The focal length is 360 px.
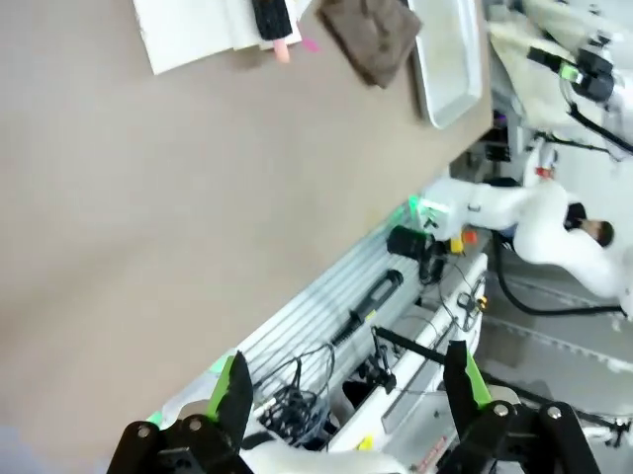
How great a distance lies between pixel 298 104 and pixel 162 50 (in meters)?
0.19

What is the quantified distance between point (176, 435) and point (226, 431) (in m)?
0.01

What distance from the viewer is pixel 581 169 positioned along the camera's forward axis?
2.88 metres

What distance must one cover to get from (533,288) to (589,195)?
46.49 inches

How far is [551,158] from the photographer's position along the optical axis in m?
2.19

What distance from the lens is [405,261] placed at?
99.9 cm

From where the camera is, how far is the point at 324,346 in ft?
2.72

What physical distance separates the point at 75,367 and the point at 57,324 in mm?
55

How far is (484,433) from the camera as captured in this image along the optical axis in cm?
8.3

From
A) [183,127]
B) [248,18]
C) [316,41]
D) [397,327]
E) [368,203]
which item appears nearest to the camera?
[248,18]

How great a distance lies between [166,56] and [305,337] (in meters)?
0.63

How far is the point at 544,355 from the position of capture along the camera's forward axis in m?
2.74

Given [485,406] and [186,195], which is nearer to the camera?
[485,406]

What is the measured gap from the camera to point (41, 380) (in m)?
0.27

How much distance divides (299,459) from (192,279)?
26.9 centimetres

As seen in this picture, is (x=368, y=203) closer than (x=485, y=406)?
No

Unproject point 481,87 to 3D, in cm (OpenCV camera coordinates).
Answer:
(39.5, -37.5, 75.0)

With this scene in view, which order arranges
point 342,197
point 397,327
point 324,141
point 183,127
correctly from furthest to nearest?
1. point 397,327
2. point 342,197
3. point 324,141
4. point 183,127

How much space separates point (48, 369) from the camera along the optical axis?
274mm

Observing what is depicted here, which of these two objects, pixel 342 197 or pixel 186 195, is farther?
pixel 342 197

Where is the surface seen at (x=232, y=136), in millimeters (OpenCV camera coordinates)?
(-93, -115, 372)

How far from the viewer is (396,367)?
0.96 metres

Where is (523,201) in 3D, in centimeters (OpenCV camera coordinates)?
(52.4, -10.3, 80.7)
